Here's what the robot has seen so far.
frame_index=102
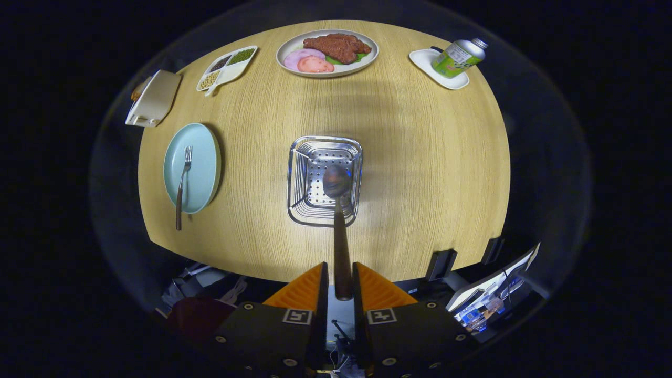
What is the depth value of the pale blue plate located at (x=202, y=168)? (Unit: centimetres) 25.9 cm
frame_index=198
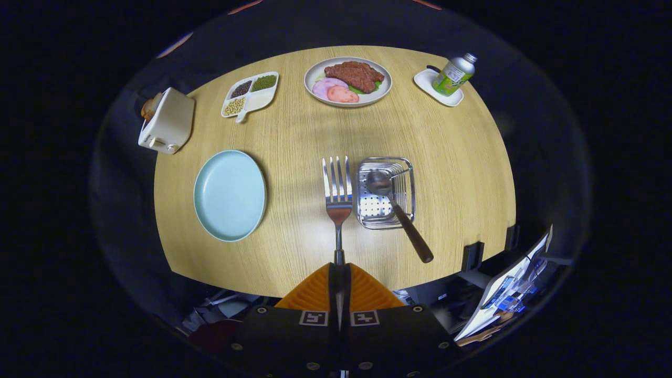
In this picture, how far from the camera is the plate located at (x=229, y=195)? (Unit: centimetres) 31.4 cm
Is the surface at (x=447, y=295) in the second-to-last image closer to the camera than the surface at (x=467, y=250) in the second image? no
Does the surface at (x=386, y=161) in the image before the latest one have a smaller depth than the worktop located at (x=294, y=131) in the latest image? yes
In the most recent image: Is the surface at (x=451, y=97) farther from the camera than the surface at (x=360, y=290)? yes
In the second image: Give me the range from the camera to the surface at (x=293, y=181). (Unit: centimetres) 31.7 cm
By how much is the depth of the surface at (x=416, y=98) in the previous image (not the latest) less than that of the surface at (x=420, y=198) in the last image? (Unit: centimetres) 6.6 cm
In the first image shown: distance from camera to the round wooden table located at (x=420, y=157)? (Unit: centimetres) 26.9 cm
